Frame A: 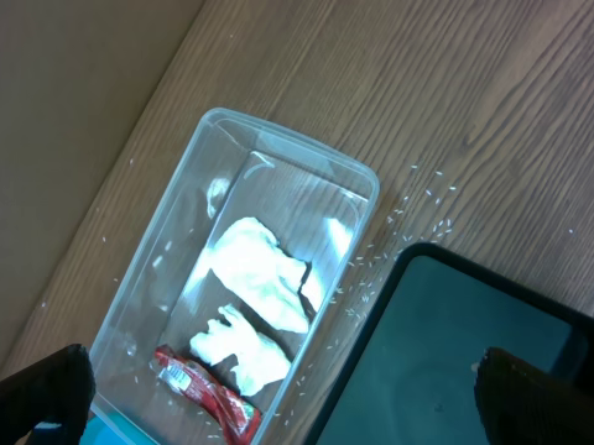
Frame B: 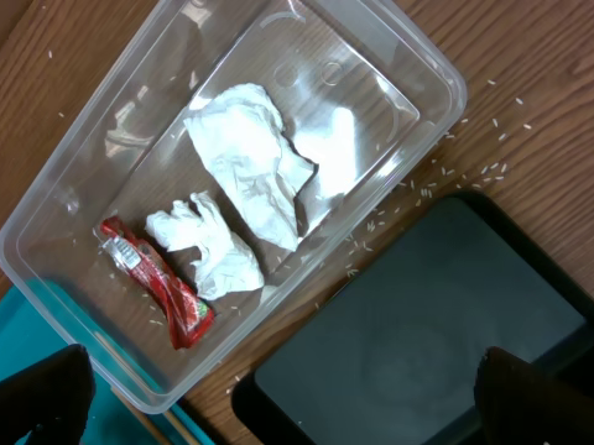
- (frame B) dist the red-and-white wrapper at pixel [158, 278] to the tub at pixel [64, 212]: 10 cm
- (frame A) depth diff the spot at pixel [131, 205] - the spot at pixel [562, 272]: 14 cm
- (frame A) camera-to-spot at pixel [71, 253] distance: 53 cm
